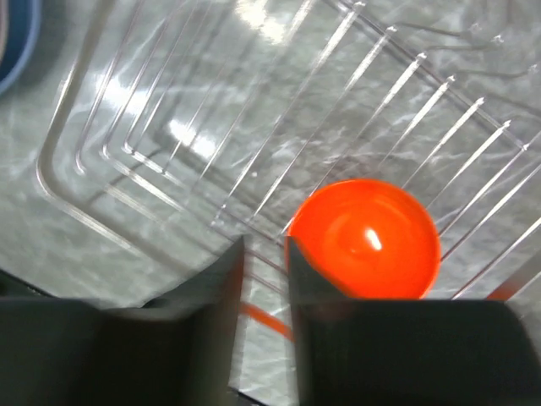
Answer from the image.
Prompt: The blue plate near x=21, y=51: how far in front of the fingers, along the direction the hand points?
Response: Around 7.0 inches.

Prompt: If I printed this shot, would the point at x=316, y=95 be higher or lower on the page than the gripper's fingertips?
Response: Higher.

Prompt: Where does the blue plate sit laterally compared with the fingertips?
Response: 7.9 inches to the left.

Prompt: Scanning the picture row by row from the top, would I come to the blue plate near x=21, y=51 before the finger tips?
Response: Yes.

